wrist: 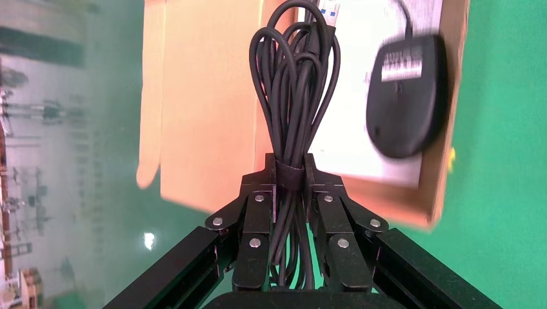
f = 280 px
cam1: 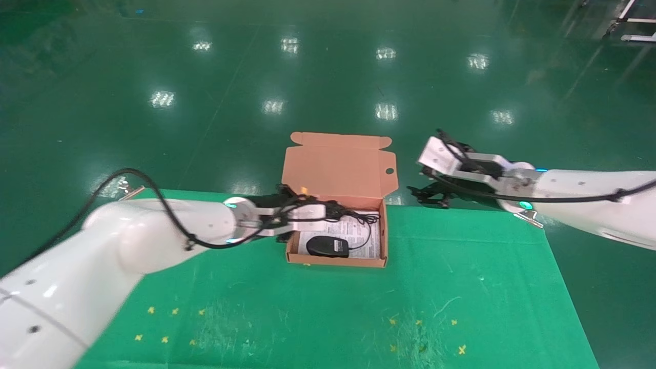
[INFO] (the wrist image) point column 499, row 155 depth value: 19.9 centimeters
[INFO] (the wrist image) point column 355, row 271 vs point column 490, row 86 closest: Point column 355, row 271
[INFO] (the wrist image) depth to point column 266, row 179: 14.0 centimeters
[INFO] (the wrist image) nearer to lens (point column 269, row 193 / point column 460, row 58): Point column 269, row 193
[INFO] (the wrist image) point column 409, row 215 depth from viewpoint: 23.8 centimeters
